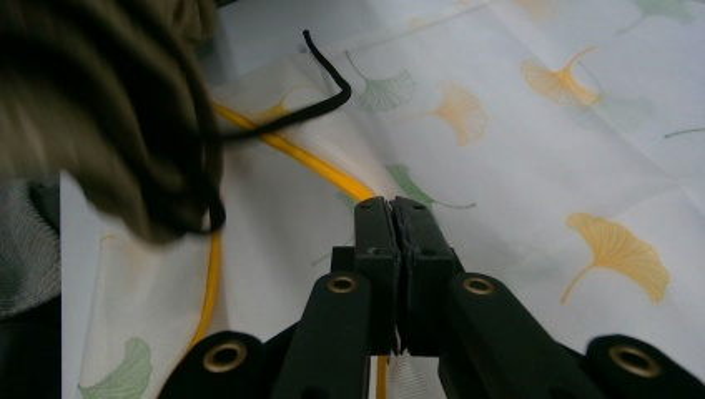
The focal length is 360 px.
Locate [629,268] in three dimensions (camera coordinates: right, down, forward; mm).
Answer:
(144, 36, 186)

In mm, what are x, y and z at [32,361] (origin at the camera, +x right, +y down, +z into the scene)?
(-271, 138, 305)

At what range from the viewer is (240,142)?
25.2cm

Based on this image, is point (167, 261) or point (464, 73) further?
point (464, 73)

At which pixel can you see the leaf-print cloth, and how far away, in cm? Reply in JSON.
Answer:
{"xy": [532, 107], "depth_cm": 24.3}

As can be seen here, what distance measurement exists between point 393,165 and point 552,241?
102 mm

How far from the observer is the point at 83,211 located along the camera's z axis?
9.61 inches

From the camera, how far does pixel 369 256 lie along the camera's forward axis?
0.077 metres

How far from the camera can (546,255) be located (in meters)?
0.194

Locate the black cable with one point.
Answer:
(345, 92)

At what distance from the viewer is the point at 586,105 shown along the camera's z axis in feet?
0.783

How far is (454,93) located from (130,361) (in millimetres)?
258

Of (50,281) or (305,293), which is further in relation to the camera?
(50,281)

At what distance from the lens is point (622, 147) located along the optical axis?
0.221 metres

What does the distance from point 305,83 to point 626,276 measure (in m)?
0.237

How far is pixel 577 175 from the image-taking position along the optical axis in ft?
0.706

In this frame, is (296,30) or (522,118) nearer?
(522,118)

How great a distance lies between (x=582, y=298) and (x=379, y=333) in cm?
15.5

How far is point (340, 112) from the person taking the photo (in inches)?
10.17
